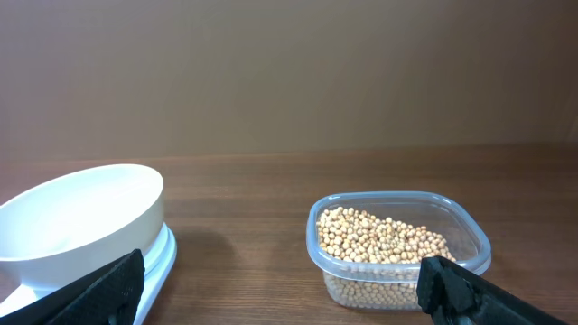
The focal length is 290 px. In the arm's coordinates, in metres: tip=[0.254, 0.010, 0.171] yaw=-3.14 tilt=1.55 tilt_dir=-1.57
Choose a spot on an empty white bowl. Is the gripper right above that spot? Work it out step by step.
Empty white bowl: at (82, 217)
Going straight down, the gripper lands: below the image
Gap right in the image ≈ -0.269 m
Gap up in the image ≈ 0.227 m
Image right, in the arm's axes = (cos(yaw), sin(yaw)) = (cos(-3.14), sin(-3.14)) = (-1.000, -0.002)
Image up, in the arm's axes = (-sin(yaw), cos(yaw)) = (0.002, -1.000)
Move = gap right · image right + gap up · image up = -0.269 · (-1.000, -0.002) + 0.227 · (0.002, -1.000) = (0.269, -0.226) m
Goal = tip + move = (0.254, 0.010) + (0.269, -0.226) = (0.523, -0.216) m
Distance to move = √(0.269² + (-0.226)²) = 0.351 m
Lined up (within 0.02 m)? 0.351 ≥ 0.02, so no
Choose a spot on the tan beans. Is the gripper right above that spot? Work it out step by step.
Tan beans: at (388, 238)
Going straight down, the gripper lands: below the image
Gap right in the image ≈ 0.097 m
Gap up in the image ≈ 0.171 m
Image right, in the arm's axes = (cos(yaw), sin(yaw)) = (cos(-3.14), sin(-3.14)) = (-1.000, -0.002)
Image up, in the arm's axes = (-sin(yaw), cos(yaw)) = (0.002, -1.000)
Move = gap right · image right + gap up · image up = 0.097 · (-1.000, -0.002) + 0.171 · (0.002, -1.000) = (-0.097, -0.171) m
Goal = tip + move = (0.254, 0.010) + (-0.097, -0.171) = (0.157, -0.161) m
Distance to move = √((-0.097)² + (-0.171)²) = 0.197 m
Lined up (within 0.02 m)? 0.197 ≥ 0.02, so no
